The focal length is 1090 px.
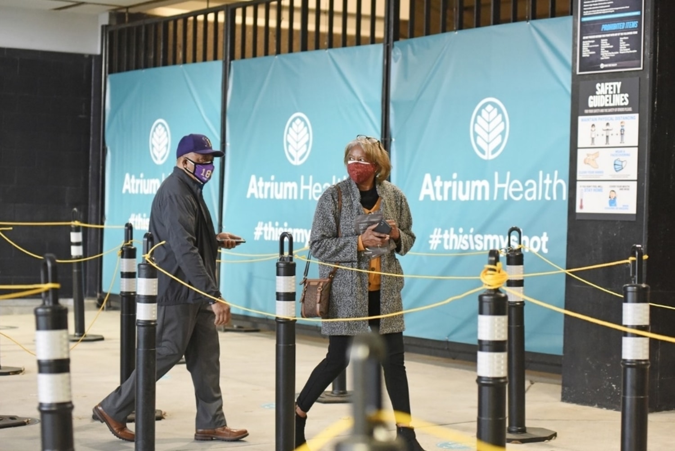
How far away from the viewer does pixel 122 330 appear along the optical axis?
23.8 feet

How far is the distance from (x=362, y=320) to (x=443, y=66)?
14.8 feet

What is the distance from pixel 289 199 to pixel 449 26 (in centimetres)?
393

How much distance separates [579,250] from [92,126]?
341 inches

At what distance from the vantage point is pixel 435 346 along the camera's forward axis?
970 cm

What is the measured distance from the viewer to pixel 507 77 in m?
9.10

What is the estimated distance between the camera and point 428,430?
6820mm

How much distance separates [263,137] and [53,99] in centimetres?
394

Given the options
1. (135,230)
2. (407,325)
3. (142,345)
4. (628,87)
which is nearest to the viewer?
(142,345)

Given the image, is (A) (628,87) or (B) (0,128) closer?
(A) (628,87)

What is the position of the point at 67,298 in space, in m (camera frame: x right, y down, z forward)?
(-3.57, 0.96, 14.41)

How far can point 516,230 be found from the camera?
6.73 meters

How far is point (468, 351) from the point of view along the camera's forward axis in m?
9.36

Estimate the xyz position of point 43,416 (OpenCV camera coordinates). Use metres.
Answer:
(-1.03, 0.67, 3.84)

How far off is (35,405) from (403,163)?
4.09m

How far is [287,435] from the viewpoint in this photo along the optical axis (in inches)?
220

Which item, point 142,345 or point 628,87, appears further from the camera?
point 628,87

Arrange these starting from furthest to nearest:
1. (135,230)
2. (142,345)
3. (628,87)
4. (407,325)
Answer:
1. (135,230)
2. (407,325)
3. (628,87)
4. (142,345)

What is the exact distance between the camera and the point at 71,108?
14422 mm

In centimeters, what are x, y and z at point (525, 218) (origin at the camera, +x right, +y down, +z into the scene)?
(153, -5, 884)

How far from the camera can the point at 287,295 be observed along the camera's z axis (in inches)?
221

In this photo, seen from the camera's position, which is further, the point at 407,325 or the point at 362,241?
the point at 407,325

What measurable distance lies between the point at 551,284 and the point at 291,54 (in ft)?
13.6
